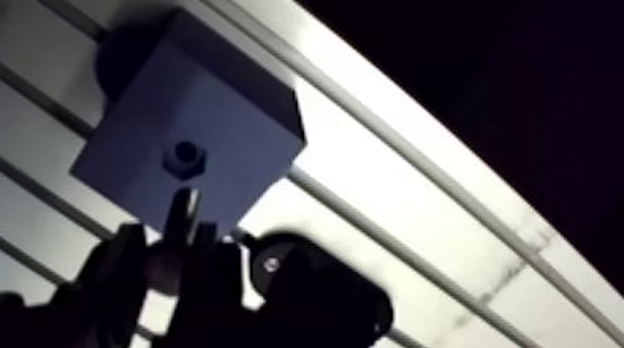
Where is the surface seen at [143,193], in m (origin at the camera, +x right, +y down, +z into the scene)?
(-0.073, 0.009, 0.258)

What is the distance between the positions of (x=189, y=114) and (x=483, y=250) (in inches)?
8.48

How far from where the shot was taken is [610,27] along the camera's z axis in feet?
4.053

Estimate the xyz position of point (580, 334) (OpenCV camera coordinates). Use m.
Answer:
(0.203, 0.119, 0.414)

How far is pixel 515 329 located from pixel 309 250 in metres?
0.175

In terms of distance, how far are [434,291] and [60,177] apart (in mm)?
241

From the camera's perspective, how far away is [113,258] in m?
0.147

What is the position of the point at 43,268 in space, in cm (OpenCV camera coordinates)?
(-17.0, 5.9, 35.5)

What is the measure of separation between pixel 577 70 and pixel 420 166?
1.093 meters

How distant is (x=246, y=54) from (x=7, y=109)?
13.7 cm

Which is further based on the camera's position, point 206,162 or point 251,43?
point 251,43

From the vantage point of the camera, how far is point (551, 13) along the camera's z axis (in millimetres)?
1211

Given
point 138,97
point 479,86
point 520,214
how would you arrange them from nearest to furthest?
point 138,97
point 520,214
point 479,86

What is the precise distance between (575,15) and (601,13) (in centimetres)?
7.0

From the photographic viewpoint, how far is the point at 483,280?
38.2 cm

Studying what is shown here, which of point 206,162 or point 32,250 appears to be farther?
point 32,250

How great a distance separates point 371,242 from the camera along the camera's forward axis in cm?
36.1

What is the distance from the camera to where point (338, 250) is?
36.2cm

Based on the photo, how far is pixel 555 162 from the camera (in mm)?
1365

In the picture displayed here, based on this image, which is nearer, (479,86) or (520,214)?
(520,214)

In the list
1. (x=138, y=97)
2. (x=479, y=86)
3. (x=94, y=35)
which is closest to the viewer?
(x=138, y=97)

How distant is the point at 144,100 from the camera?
24.0cm

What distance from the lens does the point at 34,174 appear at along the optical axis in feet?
1.060
